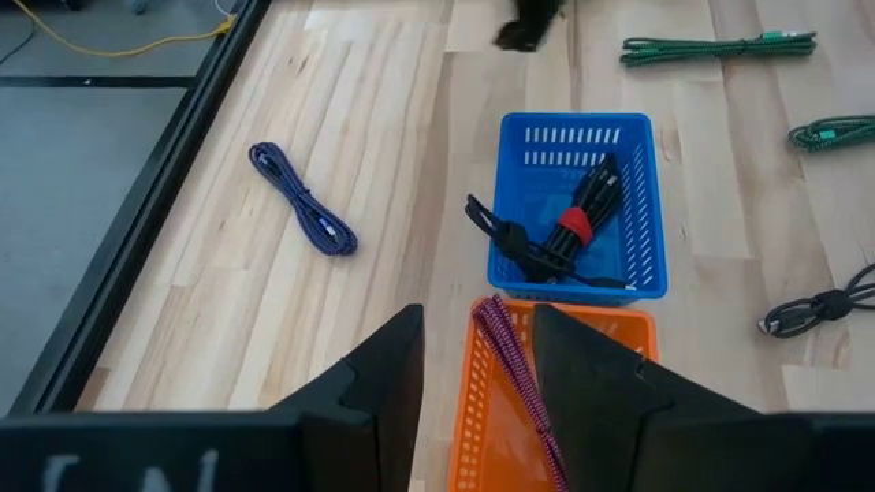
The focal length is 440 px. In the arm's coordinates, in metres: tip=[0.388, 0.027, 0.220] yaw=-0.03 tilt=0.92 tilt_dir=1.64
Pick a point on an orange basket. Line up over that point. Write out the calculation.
Orange basket: pixel (496, 459)
Spot straight below the gripper: (504, 453)
Gap right in the image ≈ -0.006 m
Gap up in the image ≈ -0.003 m
Image right, in the arm's axes = (cos(yaw), sin(yaw)) = (cos(-0.03), sin(-0.03)) = (1.000, -0.030)
Image up, in the arm's axes = (-sin(yaw), cos(yaw)) = (0.030, 1.000)
Move = gap right · image right + gap up · image up = -0.006 · (1.000, -0.030) + (-0.003) · (0.030, 1.000) = (-0.006, -0.003) m
New position = tip + move = (0.388, 0.027) + (-0.006, -0.003) = (0.382, 0.024) m
Length of the move = √((-0.006)² + (-0.003)²) = 0.007 m
Lined up to begin with (within 0.02 m)? 0.007 < 0.02, so yes
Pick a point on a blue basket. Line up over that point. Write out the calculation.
Blue basket: pixel (557, 144)
Spot straight below the gripper: (504, 453)
Gap right in the image ≈ 0.064 m
Gap up in the image ≈ 0.235 m
Image right, in the arm's axes = (cos(yaw), sin(yaw)) = (cos(-0.03), sin(-0.03)) = (1.000, -0.030)
Image up, in the arm's axes = (-sin(yaw), cos(yaw)) = (0.030, 1.000)
Move = gap right · image right + gap up · image up = 0.064 · (1.000, -0.030) + 0.235 · (0.030, 1.000) = (0.071, 0.233) m
New position = tip + move = (0.388, 0.027) + (0.071, 0.233) = (0.459, 0.260) m
Length of the move = √(0.071² + 0.233²) = 0.244 m
Lined up to begin with (within 0.02 m)? 0.244 ≥ 0.02, so no
